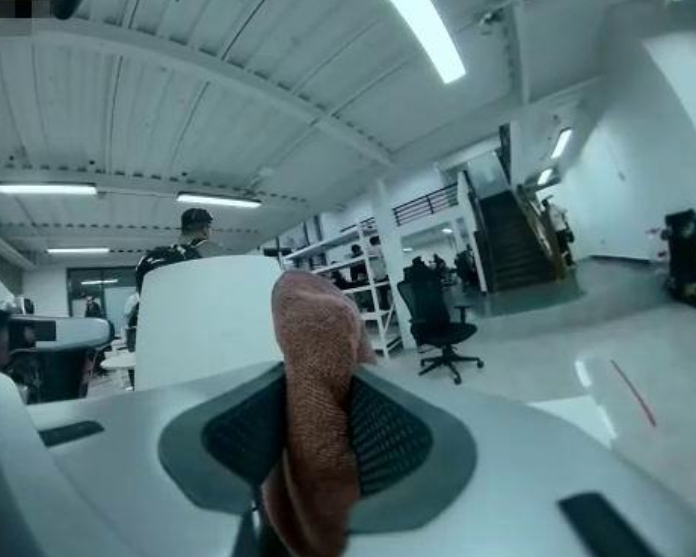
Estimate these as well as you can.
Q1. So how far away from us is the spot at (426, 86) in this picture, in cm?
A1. 192 cm

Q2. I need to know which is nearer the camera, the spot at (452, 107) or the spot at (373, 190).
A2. the spot at (452, 107)

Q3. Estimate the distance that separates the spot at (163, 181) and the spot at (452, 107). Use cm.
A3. 397 cm

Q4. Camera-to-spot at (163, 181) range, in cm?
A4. 234 cm

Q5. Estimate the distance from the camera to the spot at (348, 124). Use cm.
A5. 237 cm

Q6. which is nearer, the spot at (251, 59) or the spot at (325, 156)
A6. the spot at (251, 59)

